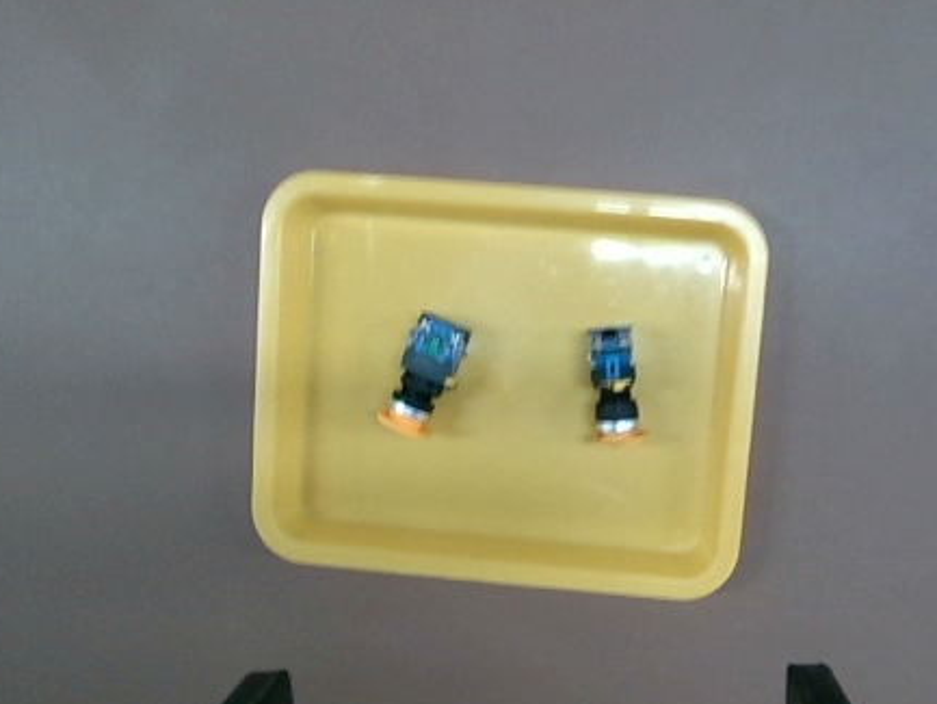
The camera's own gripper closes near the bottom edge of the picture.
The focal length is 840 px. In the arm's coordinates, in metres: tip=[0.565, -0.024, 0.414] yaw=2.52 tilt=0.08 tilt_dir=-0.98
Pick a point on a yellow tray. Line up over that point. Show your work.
Yellow tray: pixel (511, 492)
Spot straight below the gripper: (620, 416)
Offset right in the picture ≈ -0.078 m
Offset up in the picture ≈ -0.058 m
Picture right, in the arm's axes = (cos(yaw), sin(yaw)) = (cos(2.52), sin(2.52)) = (-0.813, 0.582)
Picture up, in the arm's axes = (-sin(yaw), cos(yaw)) = (-0.582, -0.813)
Move = offset right × picture right + offset up × picture up = -0.078 × (-0.813, 0.582) + (-0.058) × (-0.582, -0.813) = (0.097, 0.002) m
Goal = tip + move = (0.565, -0.024) + (0.097, 0.002) = (0.662, -0.022) m
Length of the move = √(0.097² + 0.002²) = 0.097 m
Lined up before moving (within 0.02 m)? 0.097 ≥ 0.02, so no
